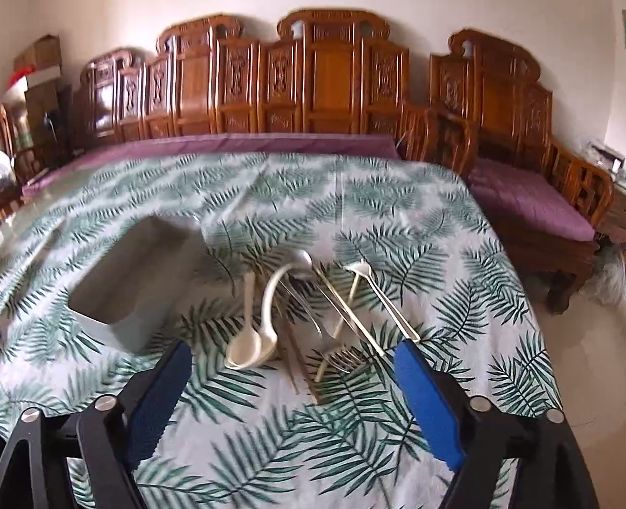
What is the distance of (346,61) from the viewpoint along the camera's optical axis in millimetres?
1133

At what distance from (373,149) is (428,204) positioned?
650mm

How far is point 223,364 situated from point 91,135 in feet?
6.631

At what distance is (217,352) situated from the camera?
29.1cm

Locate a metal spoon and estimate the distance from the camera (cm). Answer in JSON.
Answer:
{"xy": [304, 261], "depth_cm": 39.0}

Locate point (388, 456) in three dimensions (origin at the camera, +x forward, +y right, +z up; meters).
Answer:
(0.207, 0.069, -0.175)

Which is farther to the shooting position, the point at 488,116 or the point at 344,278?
the point at 488,116

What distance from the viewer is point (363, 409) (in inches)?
9.66

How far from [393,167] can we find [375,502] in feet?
2.242

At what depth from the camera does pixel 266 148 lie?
112.3 centimetres

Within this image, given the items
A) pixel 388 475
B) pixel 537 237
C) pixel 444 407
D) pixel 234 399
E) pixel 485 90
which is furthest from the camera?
pixel 485 90

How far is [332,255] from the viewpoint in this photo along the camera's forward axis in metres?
0.422

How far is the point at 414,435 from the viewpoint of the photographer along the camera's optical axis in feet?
0.725

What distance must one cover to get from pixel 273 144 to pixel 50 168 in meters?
1.446

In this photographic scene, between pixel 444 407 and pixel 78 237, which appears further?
pixel 78 237

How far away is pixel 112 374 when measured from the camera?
25.1 cm

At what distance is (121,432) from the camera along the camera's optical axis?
2.21 inches

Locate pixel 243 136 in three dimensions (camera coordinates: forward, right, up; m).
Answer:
(1.290, -0.321, 0.566)

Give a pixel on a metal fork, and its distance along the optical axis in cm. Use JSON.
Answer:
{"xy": [344, 360], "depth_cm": 28.9}
